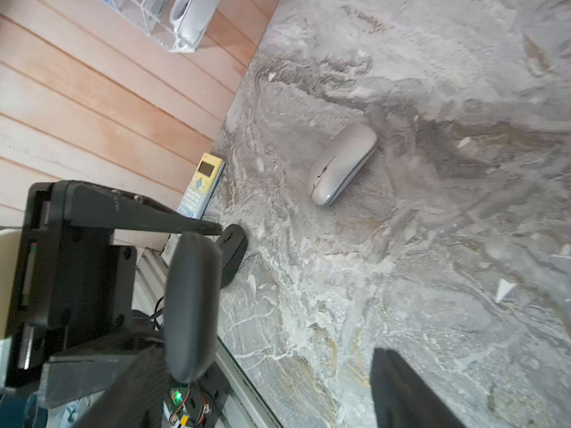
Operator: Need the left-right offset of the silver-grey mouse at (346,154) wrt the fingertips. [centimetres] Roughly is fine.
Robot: Right by 9 cm.
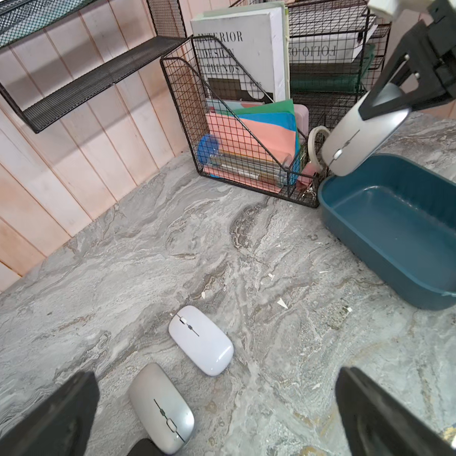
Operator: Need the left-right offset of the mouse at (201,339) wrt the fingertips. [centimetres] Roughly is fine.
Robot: Left by 2 cm.
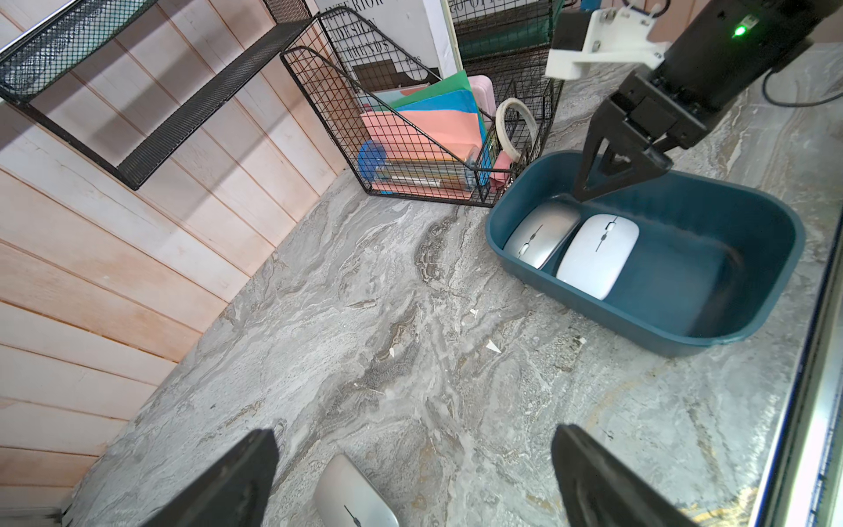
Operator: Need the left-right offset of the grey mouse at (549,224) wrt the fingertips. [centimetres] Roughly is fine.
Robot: Right by 17 cm.
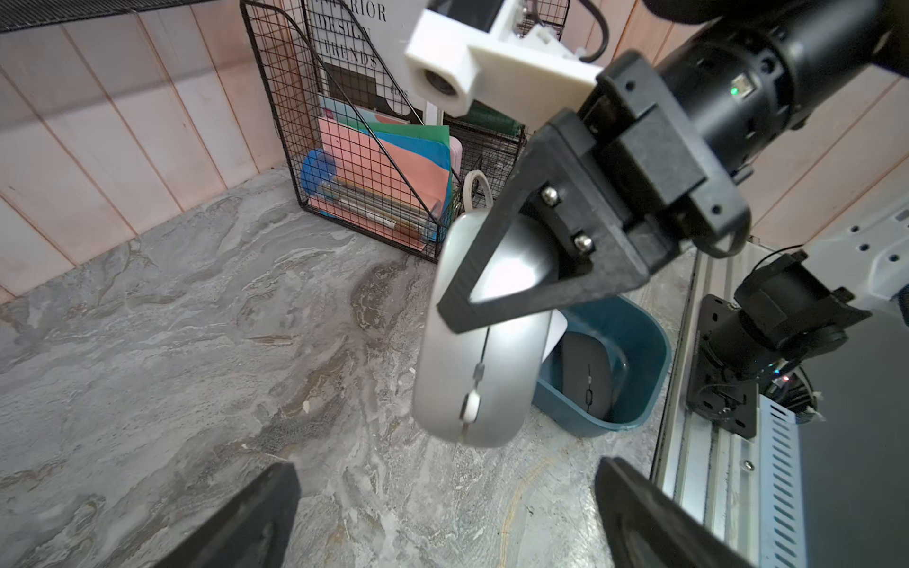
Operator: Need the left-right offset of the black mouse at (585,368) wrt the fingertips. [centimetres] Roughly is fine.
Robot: Right by 16 cm.
